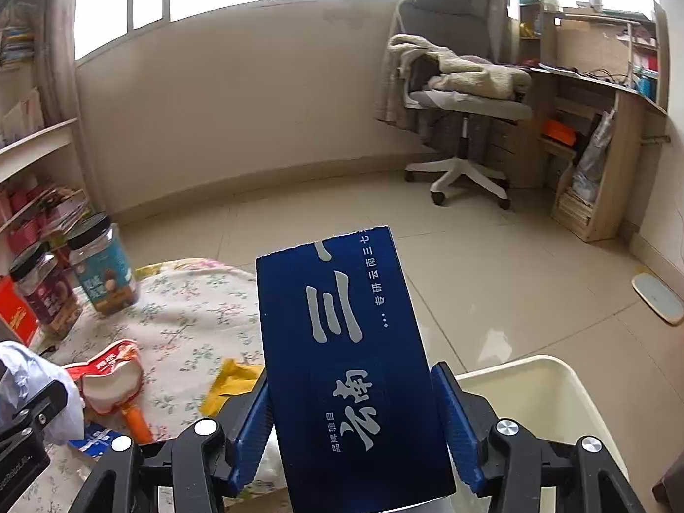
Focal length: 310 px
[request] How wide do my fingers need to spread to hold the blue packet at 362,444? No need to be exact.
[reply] 2 inches
